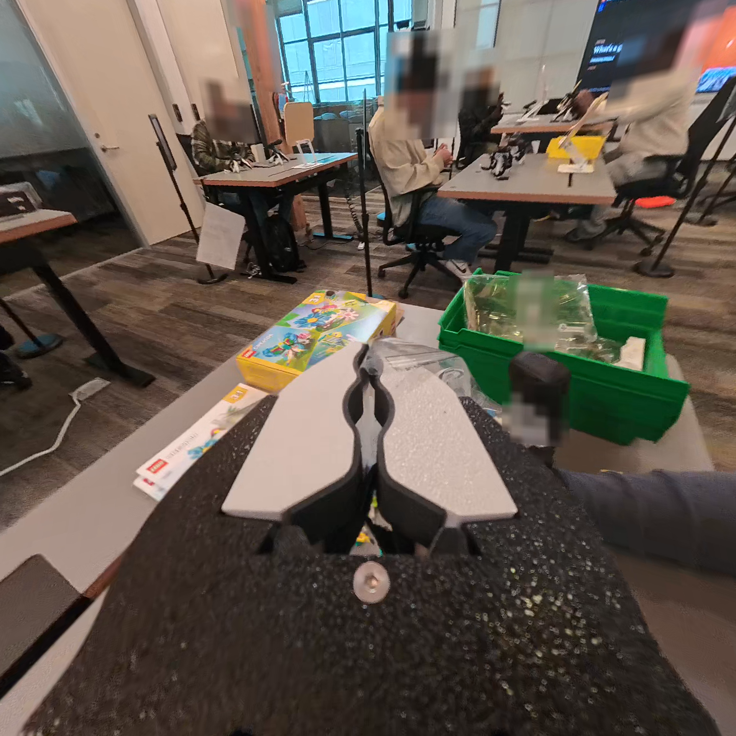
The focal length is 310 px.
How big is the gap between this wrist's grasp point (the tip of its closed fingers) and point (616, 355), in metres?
0.517

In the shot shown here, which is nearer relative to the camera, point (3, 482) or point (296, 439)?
point (296, 439)

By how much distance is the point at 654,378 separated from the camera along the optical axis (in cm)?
33.6

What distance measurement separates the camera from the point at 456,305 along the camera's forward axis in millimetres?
499

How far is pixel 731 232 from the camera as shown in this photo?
2701 millimetres

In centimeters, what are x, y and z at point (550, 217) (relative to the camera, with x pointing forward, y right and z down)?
(330.5, 195.1, -160.6)

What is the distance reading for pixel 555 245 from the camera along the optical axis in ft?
9.054

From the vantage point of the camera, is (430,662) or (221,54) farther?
(221,54)

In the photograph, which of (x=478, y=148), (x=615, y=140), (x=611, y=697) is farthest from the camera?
(x=478, y=148)

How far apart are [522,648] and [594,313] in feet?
1.931

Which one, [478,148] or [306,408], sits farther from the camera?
[478,148]

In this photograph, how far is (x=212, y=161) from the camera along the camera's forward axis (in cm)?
240.9

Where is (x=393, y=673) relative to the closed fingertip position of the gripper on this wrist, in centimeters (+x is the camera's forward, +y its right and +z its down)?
(-10.3, 0.3, 4.9)

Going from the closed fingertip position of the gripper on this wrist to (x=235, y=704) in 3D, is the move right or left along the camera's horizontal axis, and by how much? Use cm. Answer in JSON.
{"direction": "left", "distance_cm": 1.7}

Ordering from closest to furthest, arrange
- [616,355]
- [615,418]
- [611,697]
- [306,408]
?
[611,697], [306,408], [615,418], [616,355]

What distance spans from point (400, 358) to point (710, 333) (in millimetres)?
2478

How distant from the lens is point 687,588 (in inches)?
11.67

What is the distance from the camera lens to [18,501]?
3.877 ft

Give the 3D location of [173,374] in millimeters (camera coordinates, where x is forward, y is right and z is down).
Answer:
(1717, -1079, 37)

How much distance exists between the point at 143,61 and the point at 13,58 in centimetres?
106.4

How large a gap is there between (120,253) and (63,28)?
173.4 cm

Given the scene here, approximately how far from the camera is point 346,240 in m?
3.222

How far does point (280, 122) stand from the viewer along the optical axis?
295.0cm

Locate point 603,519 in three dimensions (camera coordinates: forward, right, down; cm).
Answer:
(29.0, 22.2, 14.3)

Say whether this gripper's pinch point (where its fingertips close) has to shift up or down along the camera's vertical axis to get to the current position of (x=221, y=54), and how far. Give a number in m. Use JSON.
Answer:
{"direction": "up", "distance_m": 3.678}

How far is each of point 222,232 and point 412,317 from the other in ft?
7.656

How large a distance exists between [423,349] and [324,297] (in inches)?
16.49
